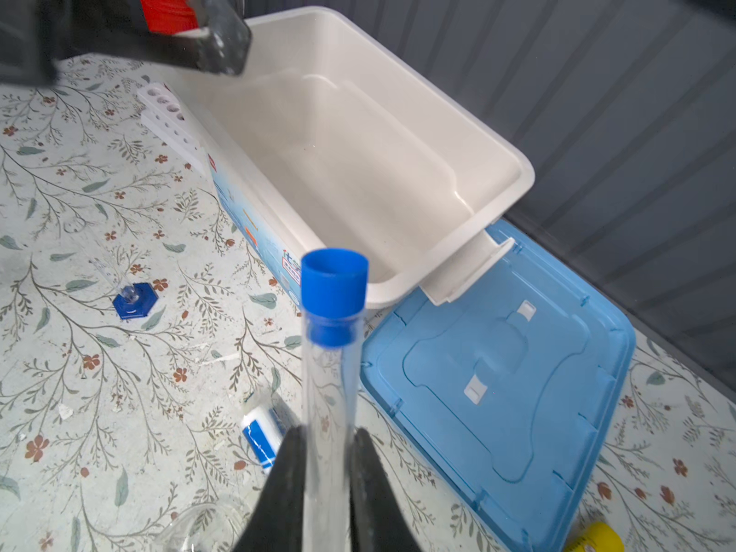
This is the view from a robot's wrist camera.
> Range to the white tub at pixel [520, 176]?
Depth: 298 mm.
> Work out whether the spot at pixel [641, 417] or the blue-capped tube at pixel [331, 373] is the more distant one.
The spot at pixel [641, 417] is further.
> Compare the spot at pixel [133, 402] with the spot at pixel [341, 404]: which one is closer to the camera?
The spot at pixel [341, 404], it seems.
> Could you estimate how far the spot at pixel [4, 98] is from the camera?
It's about 393 mm away.
> What distance separates the spot at pixel [351, 387] from the camera?
Approximately 76 mm.
